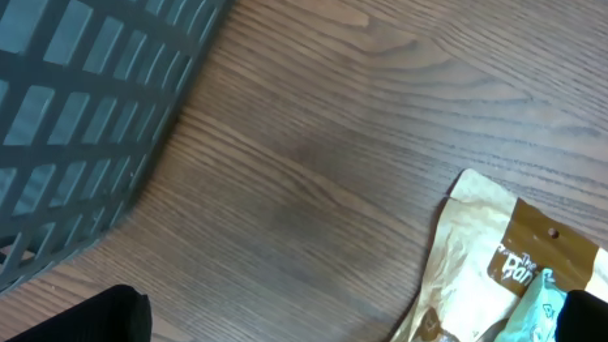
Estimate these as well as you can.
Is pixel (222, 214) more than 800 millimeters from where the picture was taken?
No.
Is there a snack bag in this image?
Yes.
